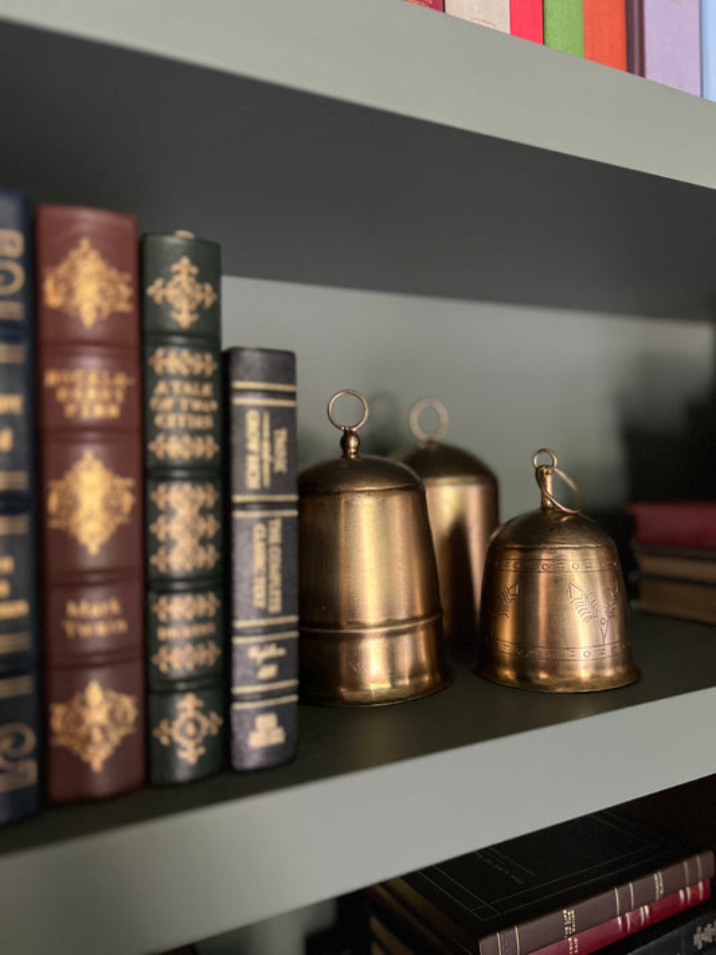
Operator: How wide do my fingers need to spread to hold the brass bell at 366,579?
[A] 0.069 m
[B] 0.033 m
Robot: [A]
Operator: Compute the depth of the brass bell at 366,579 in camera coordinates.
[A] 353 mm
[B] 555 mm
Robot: [B]
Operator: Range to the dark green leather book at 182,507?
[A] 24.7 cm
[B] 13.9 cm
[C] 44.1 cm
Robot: [C]
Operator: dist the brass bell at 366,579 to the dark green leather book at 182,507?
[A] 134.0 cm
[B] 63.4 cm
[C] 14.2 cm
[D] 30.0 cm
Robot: [C]
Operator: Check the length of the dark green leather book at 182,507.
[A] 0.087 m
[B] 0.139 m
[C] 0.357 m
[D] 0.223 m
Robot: [D]
